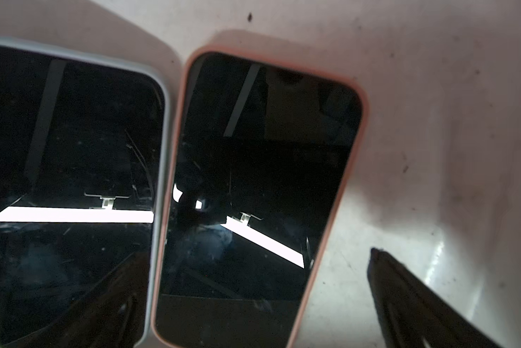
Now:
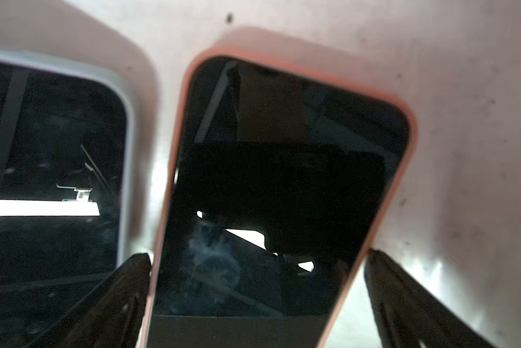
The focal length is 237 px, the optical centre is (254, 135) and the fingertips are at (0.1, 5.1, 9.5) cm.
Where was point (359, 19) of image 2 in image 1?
[354, 10]
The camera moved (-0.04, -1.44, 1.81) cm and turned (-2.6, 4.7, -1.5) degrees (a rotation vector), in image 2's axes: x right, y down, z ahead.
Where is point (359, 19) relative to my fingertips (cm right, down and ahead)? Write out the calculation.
In image 1: (354, 10)
Lens distortion: small
Without the rotation = (354, 10) rotated by (2.6, -4.7, 1.5) degrees = (337, 3)
Parallax in x = 337 - 359 = -22 px
Pixels from centre = 337 - 254 = 83 px
Depth = (focal length * move right - pixels from centre * move ahead) / parallax = (237 * (-0.04) - 83 * 1.81) / (-22) = (-9.48 - 150.23) / (-22) = -159.71 / (-22) = 7.3 cm
Right of the camera ≈ 3.2 cm
Down from the camera ≈ -3.3 cm
Offset = (right, down, depth) - fingertips = (3.2, -3.3, 7.3) - (0.1, 5.1, 9.5) = (3.1, -8.4, -2.2) cm
If I closed now, would that point be between the fingertips? no
